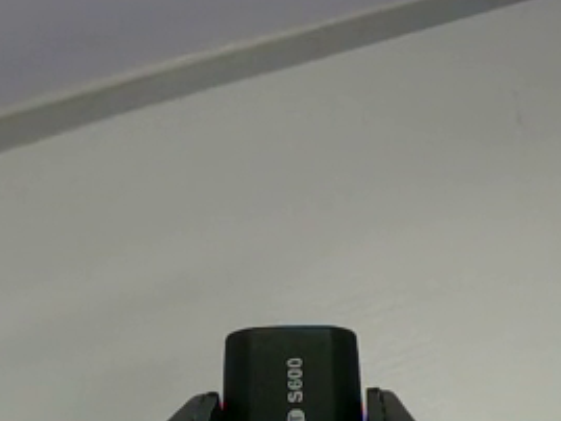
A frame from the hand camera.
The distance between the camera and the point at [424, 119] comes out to 378 millimetres.
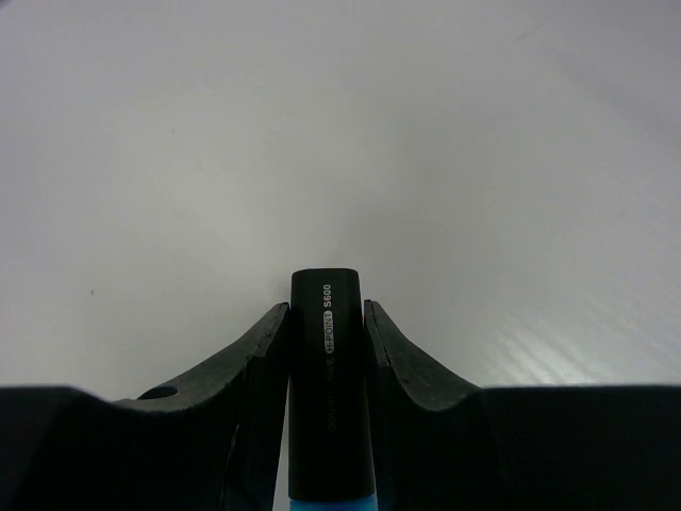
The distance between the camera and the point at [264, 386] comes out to 89 millimetres.
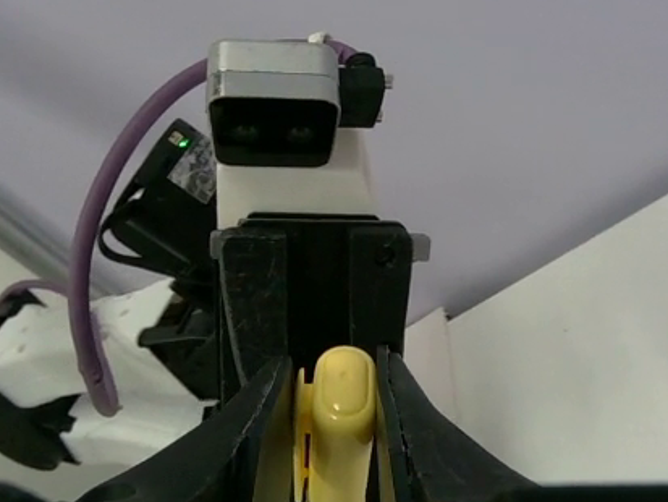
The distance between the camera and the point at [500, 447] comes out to 534 millimetres.
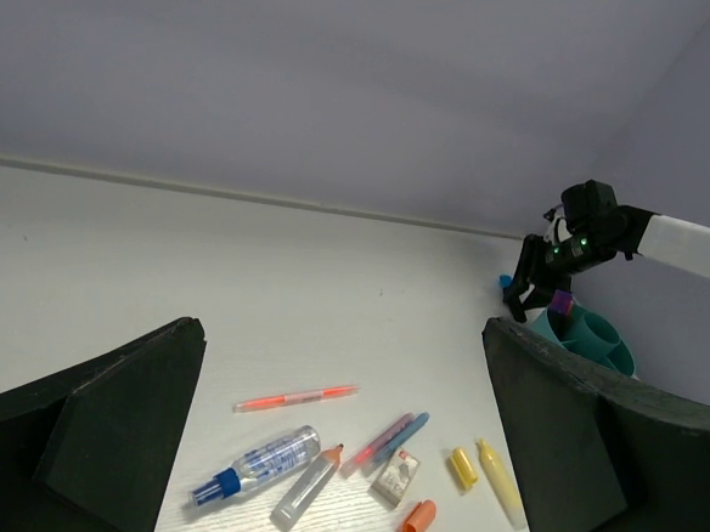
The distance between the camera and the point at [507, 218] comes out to 1053 millimetres.
